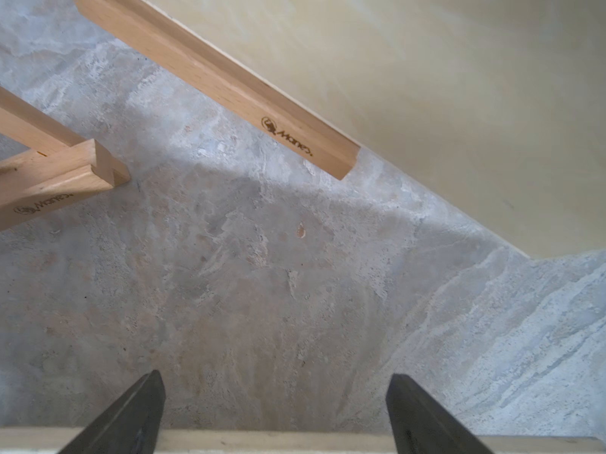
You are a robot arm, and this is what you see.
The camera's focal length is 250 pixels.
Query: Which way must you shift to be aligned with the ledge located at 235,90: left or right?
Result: left
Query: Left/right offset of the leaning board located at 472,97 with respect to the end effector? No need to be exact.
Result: right by 8 centimeters
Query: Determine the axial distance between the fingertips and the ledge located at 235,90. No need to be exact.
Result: 11 centimeters
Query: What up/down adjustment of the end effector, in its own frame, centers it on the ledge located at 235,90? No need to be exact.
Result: up by 9 centimeters
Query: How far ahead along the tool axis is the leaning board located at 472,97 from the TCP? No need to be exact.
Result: 6 centimeters
